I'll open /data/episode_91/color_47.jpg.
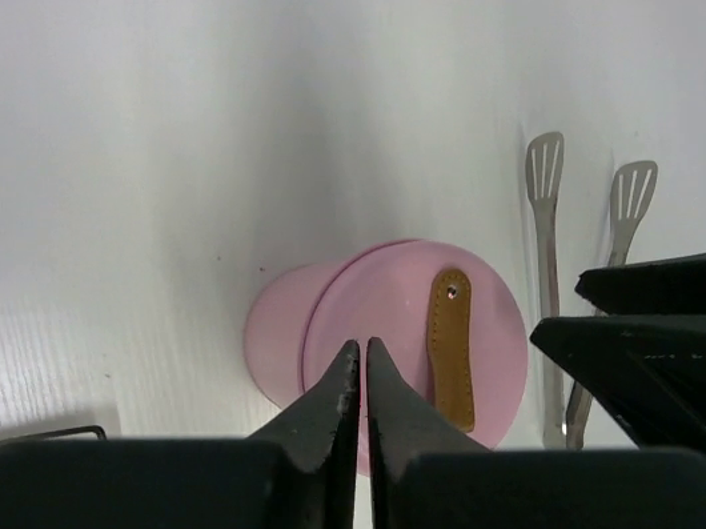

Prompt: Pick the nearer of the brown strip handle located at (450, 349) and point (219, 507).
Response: point (219, 507)

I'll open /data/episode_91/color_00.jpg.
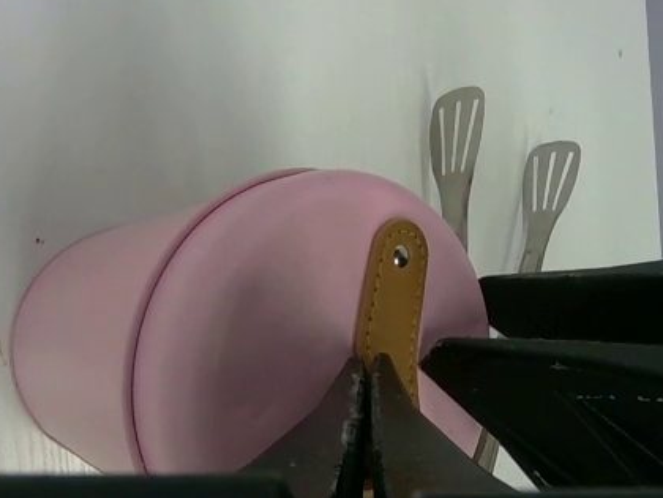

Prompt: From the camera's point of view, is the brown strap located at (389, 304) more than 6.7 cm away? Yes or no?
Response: yes

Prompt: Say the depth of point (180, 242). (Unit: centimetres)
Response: 14.2 cm

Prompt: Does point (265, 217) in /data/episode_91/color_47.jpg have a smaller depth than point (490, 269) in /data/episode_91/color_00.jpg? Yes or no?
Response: yes

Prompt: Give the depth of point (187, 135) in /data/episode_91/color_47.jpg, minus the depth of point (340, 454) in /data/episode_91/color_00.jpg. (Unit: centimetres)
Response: 25.8 cm

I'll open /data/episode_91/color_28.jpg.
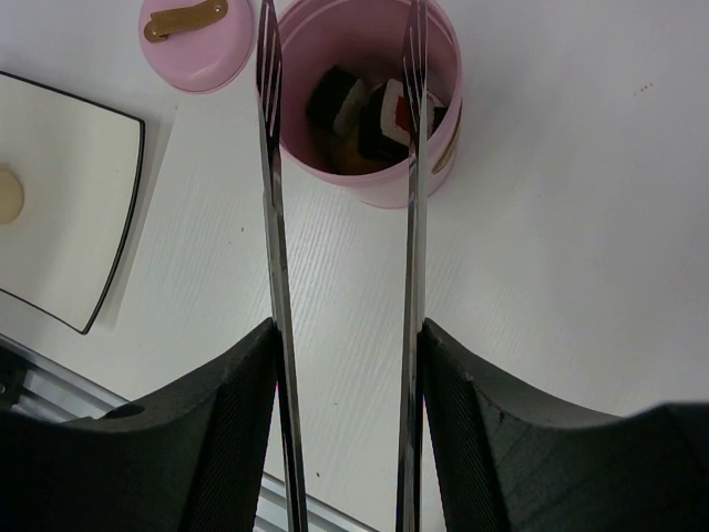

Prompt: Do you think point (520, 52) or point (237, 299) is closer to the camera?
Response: point (520, 52)

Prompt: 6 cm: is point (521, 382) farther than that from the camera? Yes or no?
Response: yes

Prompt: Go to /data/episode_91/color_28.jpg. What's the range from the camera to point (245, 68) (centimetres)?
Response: 39.1 cm

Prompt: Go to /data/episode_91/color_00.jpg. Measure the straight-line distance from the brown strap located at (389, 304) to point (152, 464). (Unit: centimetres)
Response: 6.6 cm

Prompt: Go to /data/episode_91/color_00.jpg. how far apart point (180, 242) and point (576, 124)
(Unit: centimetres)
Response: 45.2 cm

